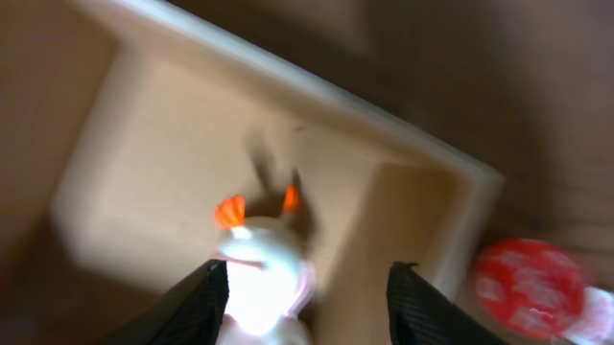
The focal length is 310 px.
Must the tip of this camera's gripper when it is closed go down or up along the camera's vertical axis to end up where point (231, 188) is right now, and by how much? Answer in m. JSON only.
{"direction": "up", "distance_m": 0.024}

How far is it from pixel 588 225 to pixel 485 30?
0.18 meters

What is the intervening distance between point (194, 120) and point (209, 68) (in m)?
0.03

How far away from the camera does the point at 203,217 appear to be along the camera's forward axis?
20.1 centimetres

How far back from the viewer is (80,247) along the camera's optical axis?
19.0 centimetres

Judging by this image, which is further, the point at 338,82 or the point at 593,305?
the point at 593,305

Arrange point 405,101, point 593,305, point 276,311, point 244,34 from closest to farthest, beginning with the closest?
point 276,311, point 244,34, point 405,101, point 593,305

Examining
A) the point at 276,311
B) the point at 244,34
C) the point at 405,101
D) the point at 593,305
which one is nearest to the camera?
the point at 276,311

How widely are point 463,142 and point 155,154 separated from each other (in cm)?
21.4

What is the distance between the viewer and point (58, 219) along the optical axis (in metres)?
0.19

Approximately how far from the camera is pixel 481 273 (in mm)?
218

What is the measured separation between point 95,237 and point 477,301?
0.28 metres

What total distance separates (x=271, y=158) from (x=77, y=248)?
13.1 centimetres

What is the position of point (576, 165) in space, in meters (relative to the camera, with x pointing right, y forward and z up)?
(0.220, 0.250, 0.005)

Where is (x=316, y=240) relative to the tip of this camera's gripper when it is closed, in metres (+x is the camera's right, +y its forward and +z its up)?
(0.008, 0.121, -0.013)

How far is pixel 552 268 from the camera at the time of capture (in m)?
0.19

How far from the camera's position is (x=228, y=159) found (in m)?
0.20

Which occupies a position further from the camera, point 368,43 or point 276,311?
point 368,43

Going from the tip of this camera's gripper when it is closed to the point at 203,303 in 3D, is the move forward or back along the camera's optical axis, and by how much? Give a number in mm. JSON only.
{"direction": "back", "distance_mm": 19}

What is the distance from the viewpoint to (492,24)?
0.23m

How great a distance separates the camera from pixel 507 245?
213 millimetres

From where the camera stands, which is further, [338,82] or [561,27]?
[561,27]

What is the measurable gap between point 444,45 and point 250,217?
18.1 centimetres

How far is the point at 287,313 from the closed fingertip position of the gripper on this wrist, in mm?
100

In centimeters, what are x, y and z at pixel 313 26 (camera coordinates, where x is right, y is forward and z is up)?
(0.6, 20.4, 9.5)

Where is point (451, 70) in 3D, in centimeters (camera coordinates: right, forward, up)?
(10.6, 22.4, 7.3)

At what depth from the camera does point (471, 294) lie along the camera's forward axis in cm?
24.2
